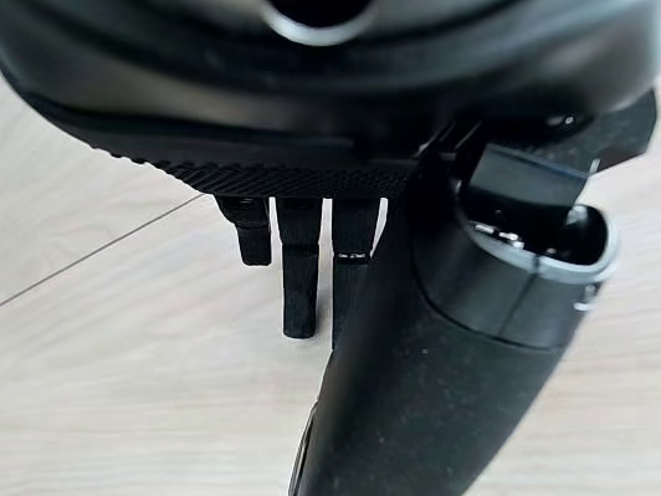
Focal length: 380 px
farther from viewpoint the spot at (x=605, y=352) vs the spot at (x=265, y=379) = spot at (x=265, y=379)
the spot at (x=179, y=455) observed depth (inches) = 10.4
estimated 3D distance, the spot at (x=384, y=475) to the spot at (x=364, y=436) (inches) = 0.4
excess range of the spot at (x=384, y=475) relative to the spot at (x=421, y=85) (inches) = 0.9
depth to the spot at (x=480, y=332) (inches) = 2.2
